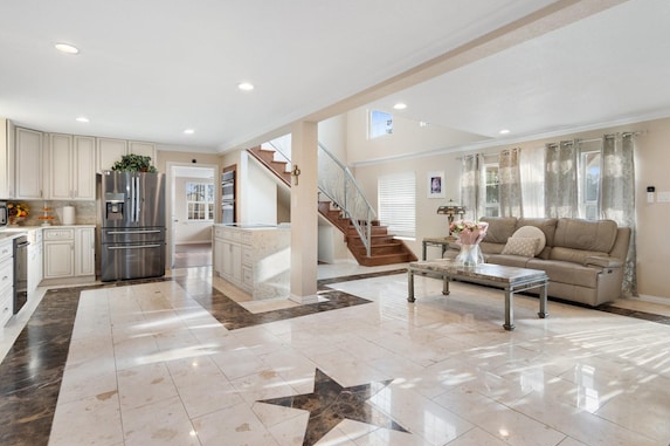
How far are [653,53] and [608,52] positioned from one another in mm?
382

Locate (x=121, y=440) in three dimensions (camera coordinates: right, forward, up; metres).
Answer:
(-1.14, 1.98, -1.15)

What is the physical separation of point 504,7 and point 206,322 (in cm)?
384

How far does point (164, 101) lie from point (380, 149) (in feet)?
17.9

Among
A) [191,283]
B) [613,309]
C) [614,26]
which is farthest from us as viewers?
[191,283]

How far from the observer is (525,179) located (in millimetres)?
6097

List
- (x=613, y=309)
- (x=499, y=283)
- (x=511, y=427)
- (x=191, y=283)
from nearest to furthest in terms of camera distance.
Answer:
(x=511, y=427) < (x=499, y=283) < (x=613, y=309) < (x=191, y=283)

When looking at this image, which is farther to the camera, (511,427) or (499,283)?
(499,283)

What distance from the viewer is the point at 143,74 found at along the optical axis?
347 centimetres

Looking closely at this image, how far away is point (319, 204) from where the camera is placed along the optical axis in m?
8.18

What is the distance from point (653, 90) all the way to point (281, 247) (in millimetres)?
4720

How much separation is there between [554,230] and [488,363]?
348 cm

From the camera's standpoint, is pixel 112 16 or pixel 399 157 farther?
pixel 399 157

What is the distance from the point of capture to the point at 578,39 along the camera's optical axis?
2.76 metres

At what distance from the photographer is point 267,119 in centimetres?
529

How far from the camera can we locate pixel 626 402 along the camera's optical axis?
92.9 inches

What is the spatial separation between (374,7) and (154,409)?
112 inches

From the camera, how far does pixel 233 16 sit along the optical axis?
7.89ft

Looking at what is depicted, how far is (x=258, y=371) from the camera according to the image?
2.78 metres

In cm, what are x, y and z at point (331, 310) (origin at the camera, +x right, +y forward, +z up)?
(-4, 440, -105)

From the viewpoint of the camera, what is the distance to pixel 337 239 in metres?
8.42

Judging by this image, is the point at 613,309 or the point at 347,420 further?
the point at 613,309

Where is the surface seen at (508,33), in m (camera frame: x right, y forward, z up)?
(1.12, 2.32, 1.23)
